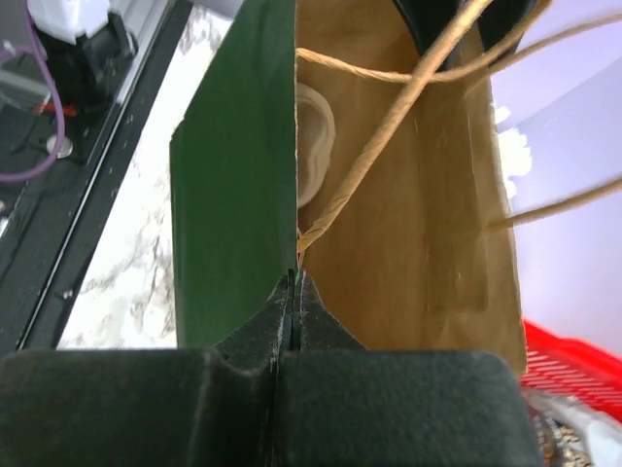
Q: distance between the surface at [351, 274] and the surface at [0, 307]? approx. 411 mm
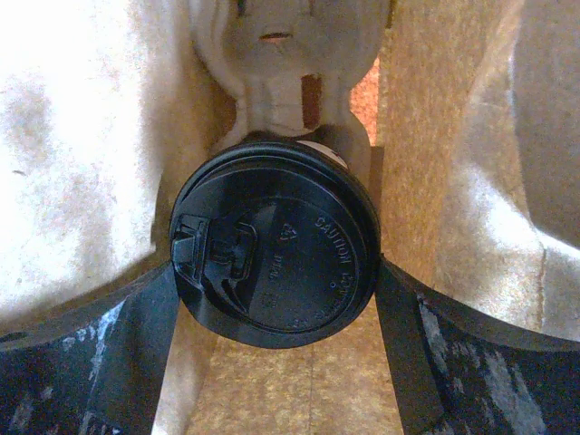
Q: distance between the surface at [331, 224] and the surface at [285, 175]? approx. 22 mm
